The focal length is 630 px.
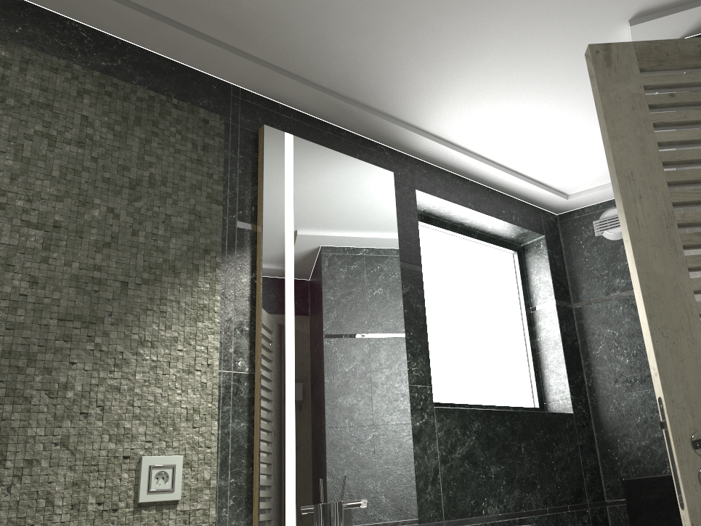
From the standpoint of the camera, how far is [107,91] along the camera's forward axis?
2.32 meters

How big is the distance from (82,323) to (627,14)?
2180 mm

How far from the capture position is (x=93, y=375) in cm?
199

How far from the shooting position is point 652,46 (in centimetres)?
186

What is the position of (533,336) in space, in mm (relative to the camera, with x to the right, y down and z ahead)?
(1082, 435, 3659)

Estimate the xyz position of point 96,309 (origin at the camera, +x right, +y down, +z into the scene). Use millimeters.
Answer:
(-758, 141, 2064)

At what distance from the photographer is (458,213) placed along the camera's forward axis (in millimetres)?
3423

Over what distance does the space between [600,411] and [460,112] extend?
1.85 metres

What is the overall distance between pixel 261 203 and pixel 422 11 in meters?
0.94

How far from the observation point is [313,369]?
94.3 inches

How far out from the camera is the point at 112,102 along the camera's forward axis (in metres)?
2.32

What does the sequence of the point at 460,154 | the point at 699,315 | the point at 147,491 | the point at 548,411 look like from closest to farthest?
the point at 699,315 < the point at 147,491 < the point at 460,154 < the point at 548,411

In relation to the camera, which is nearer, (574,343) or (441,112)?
(441,112)

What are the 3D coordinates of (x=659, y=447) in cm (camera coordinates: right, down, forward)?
(164, 99, 319)

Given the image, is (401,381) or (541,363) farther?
(541,363)

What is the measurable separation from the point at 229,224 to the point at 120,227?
1.27 ft

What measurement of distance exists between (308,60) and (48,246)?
1170 mm

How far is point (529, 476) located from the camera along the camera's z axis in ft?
9.78

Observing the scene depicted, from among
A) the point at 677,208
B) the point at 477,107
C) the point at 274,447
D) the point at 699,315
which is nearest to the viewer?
the point at 699,315

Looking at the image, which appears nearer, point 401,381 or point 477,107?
point 401,381

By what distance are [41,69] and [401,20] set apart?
1.21 m

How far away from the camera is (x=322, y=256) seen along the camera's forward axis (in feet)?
8.50

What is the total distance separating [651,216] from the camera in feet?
5.46
